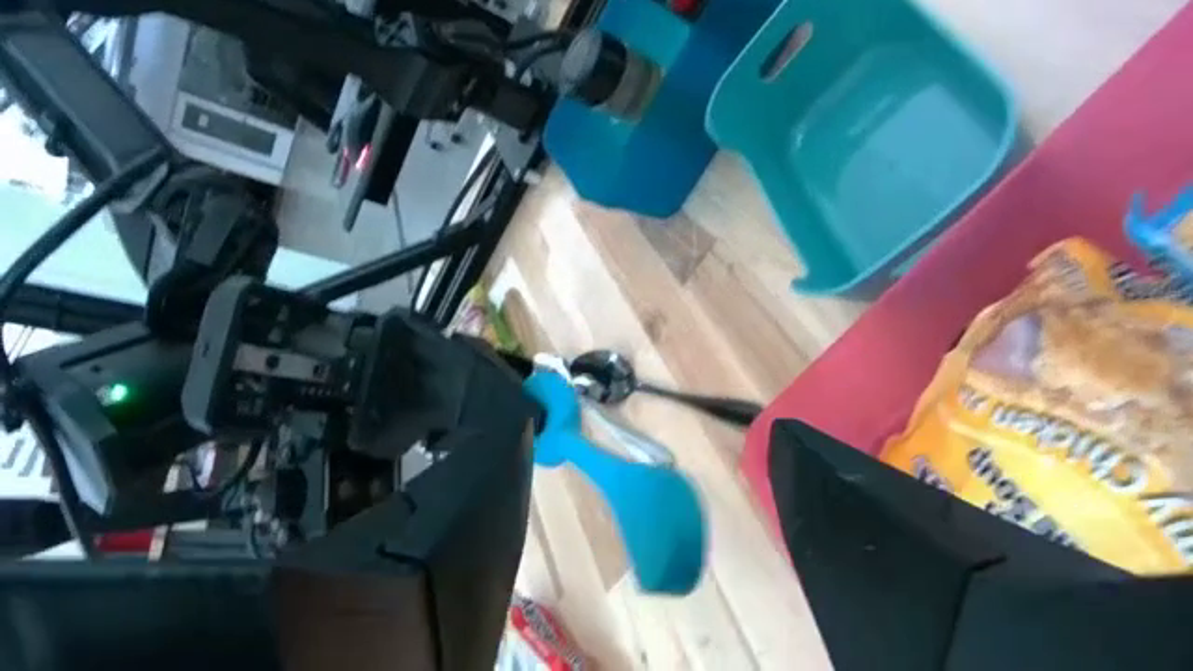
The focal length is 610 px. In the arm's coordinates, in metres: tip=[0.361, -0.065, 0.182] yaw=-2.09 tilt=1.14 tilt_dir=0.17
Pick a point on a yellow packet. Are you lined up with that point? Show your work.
Yellow packet: at (1050, 431)
Going straight down, the gripper lands at: (1068, 523)
Offset right in the picture ≈ 0.016 m (measured in the arm's xy plane; from this camera angle, the point appears left of the landing spot)
Offset up in the picture ≈ 0.023 m
Picture right, in the arm's axes = (cos(yaw), sin(yaw)) = (cos(-2.09), sin(-2.09)) = (-0.496, -0.868)
Picture up, in the arm's axes = (-sin(yaw), cos(yaw)) = (0.868, -0.496)
Move = offset right × picture right + offset up × picture up = 0.016 × (-0.496, -0.868) + 0.023 × (0.868, -0.496) = (0.012, -0.025) m
Target = tip + move = (0.361, -0.065) + (0.012, -0.025) = (0.373, -0.090) m
Length of the move = √(0.012² + (-0.025)²) = 0.028 m
Lined up (within 0.02 m)? 0.028 ≥ 0.02, so no
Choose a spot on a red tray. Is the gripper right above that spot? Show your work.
Red tray: at (1115, 151)
Going straight down, the gripper lands at: (1068, 523)
Offset right in the picture ≈ 0.056 m
Offset up in the picture ≈ 0.101 m
Picture right, in the arm's axes = (cos(yaw), sin(yaw)) = (cos(-2.09), sin(-2.09)) = (-0.496, -0.868)
Picture up, in the arm's axes = (-sin(yaw), cos(yaw)) = (0.868, -0.496)
Move = offset right × picture right + offset up × picture up = 0.056 × (-0.496, -0.868) + 0.101 × (0.868, -0.496) = (0.060, -0.099) m
Target = tip + move = (0.361, -0.065) + (0.060, -0.099) = (0.421, -0.164) m
Length of the move = √(0.060² + (-0.099)²) = 0.116 m
Lined up (within 0.02 m)? 0.116 ≥ 0.02, so no
